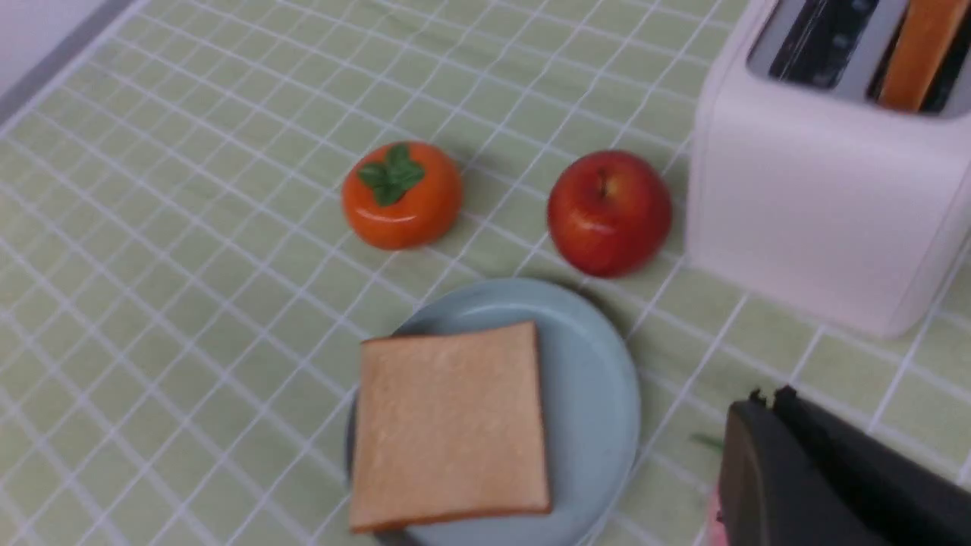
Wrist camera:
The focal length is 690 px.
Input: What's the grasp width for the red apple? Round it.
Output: 8 cm
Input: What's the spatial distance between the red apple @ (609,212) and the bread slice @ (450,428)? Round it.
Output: 16 cm
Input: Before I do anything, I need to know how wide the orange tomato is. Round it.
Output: 9 cm
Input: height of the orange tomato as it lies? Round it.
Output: 6 cm
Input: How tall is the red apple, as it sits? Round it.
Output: 7 cm
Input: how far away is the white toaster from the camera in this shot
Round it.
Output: 31 cm
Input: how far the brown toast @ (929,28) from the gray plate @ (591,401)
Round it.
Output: 26 cm
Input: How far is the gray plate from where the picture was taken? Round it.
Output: 43 cm
